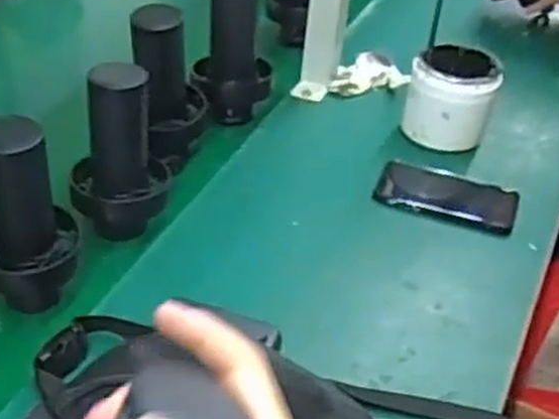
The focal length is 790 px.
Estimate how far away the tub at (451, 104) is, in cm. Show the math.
Edges: (463, 45), (440, 152)
True size ~ 12.7 cm
Size in pixels = sqrt((463 - 440)**2 + (152 - 45)**2) = 109 px
Depth = focal length * true size / size in pixels = 790 * 12.7 / 109 = 92.0 cm
